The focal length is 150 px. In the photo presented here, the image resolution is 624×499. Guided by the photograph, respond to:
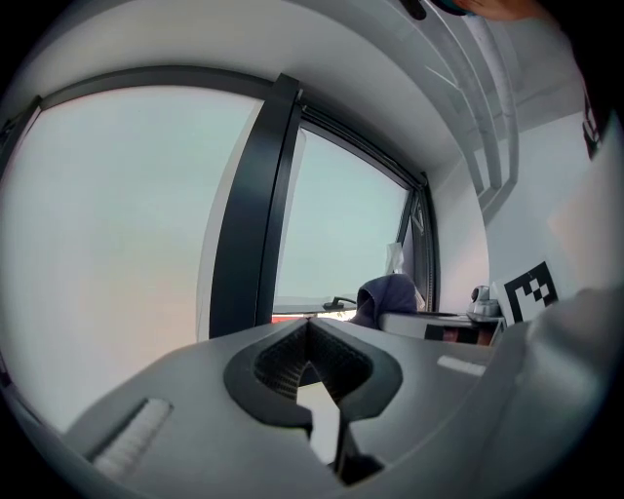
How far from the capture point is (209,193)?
0.351m

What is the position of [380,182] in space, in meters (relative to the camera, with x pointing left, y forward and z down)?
(-0.387, 0.730, -0.361)

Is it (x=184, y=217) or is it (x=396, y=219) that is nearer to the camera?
(x=184, y=217)

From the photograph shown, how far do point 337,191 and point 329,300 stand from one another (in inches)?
20.83

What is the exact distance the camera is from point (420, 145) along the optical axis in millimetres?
576

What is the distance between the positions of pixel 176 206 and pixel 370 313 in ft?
1.639

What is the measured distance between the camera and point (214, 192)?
357mm

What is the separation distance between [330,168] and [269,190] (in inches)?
16.90

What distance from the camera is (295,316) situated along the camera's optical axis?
2.016 feet

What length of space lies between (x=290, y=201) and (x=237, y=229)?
33.9cm

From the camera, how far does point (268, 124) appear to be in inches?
11.12

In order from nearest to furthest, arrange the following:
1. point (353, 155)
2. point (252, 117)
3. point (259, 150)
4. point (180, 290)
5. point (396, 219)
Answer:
point (259, 150) → point (180, 290) → point (252, 117) → point (353, 155) → point (396, 219)

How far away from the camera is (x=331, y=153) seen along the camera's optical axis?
1.905 feet

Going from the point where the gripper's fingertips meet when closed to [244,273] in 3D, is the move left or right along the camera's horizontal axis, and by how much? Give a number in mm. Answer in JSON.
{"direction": "left", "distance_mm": 123}

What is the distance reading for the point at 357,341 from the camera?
0.231 feet

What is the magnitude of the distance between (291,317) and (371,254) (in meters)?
0.535

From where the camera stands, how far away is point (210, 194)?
352mm

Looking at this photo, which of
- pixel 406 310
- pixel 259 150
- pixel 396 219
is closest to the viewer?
pixel 406 310

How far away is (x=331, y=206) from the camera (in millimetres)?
630

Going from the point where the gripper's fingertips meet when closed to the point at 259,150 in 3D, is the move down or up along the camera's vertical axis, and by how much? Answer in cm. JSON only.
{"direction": "up", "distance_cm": 25.9}

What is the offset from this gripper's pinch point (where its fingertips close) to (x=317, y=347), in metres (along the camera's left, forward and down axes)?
(0.003, -0.018, 0.017)

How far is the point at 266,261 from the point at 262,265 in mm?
11

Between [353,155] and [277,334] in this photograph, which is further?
[353,155]

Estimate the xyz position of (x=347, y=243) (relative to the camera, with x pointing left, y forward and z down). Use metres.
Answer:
(-0.180, 0.700, -0.023)

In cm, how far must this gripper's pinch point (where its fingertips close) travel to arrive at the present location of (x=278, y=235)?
21.2

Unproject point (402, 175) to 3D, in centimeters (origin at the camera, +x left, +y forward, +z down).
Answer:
(-48.8, 66.5, -38.5)

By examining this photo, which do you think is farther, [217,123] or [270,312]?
[217,123]
